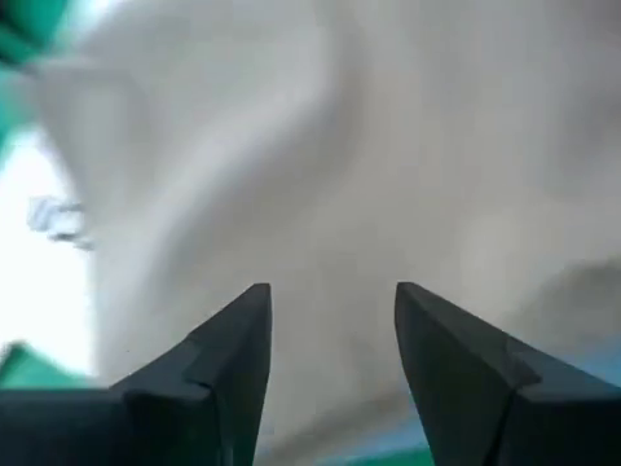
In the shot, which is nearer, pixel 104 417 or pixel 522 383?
pixel 104 417

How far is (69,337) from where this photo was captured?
0.283 meters

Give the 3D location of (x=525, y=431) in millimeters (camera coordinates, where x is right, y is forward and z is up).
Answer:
(30, 59, -28)

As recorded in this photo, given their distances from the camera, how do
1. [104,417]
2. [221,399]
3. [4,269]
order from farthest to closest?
[4,269]
[221,399]
[104,417]

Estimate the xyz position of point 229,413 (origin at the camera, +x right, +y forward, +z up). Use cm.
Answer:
(-1.2, 6.1, -2.7)

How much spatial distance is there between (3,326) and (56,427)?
34.4 cm

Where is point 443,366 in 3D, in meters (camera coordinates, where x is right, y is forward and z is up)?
(0.026, 0.083, -0.026)

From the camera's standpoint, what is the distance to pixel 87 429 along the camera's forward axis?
0.112 ft

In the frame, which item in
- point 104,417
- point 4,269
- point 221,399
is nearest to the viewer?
point 104,417

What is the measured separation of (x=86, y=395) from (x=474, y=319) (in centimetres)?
6.9

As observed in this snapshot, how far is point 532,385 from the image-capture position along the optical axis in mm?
59

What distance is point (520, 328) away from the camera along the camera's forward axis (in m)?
0.174

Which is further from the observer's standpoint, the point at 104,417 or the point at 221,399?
the point at 221,399

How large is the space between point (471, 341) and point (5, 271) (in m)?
0.360

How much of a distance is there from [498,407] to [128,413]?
0.055m

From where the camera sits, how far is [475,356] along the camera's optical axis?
70mm

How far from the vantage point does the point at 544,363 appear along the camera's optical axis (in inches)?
2.55

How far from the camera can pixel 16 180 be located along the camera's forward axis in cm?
34.3

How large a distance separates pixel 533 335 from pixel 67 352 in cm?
28.3

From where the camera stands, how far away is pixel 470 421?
7.3 cm

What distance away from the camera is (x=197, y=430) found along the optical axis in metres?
0.048

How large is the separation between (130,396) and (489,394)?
0.056 metres
